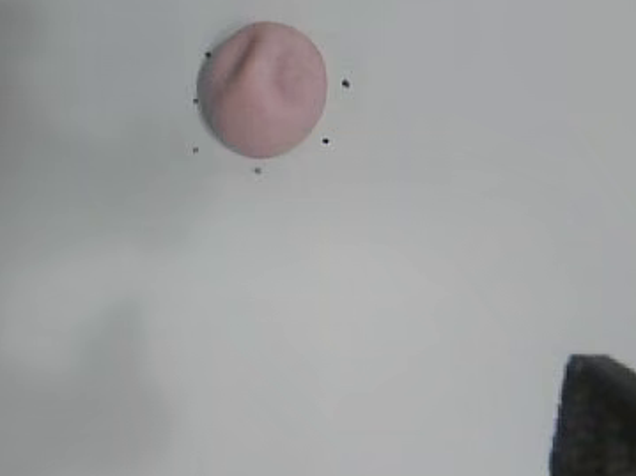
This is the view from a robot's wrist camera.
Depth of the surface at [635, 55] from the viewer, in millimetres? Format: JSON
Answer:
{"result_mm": 483}
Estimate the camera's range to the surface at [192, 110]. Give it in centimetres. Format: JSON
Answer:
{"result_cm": 47.0}
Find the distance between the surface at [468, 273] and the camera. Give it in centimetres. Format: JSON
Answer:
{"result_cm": 43.6}
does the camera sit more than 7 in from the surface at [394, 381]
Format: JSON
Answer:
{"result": true}
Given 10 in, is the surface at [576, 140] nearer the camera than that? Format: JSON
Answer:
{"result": false}
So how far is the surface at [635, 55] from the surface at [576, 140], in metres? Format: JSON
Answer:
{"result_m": 0.061}
